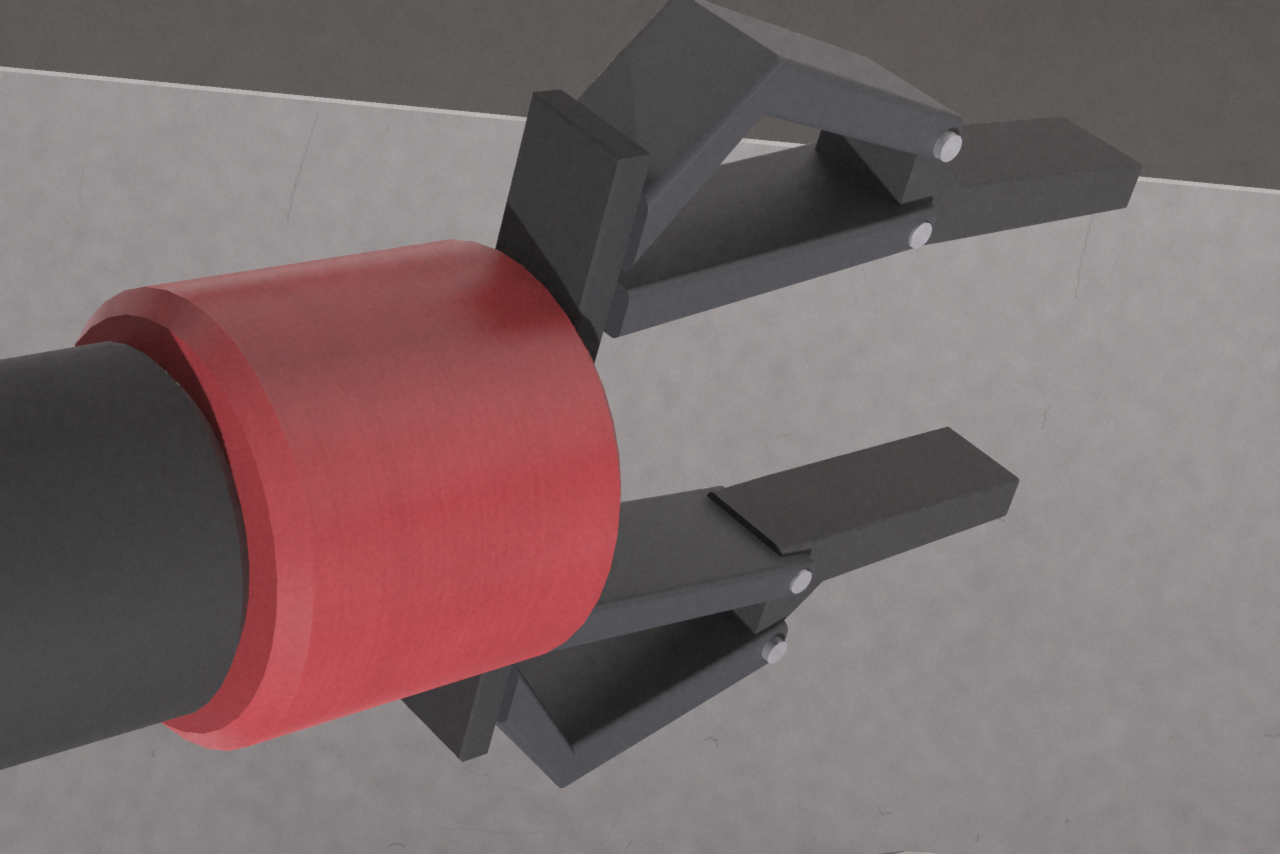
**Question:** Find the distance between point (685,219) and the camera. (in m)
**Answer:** 0.344 metres

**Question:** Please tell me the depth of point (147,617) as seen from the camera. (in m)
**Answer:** 0.277 metres

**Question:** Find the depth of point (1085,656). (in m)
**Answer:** 0.659 metres

